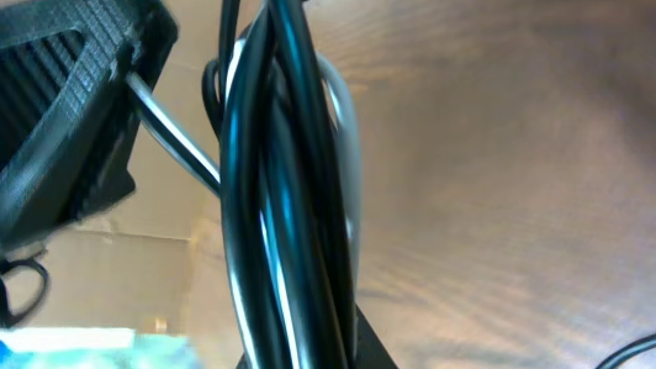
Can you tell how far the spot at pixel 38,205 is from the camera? 11.1 cm
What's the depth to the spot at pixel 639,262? 18.6 cm
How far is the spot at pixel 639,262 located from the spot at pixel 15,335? 95.4 cm
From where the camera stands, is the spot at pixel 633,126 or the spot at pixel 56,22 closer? the spot at pixel 56,22
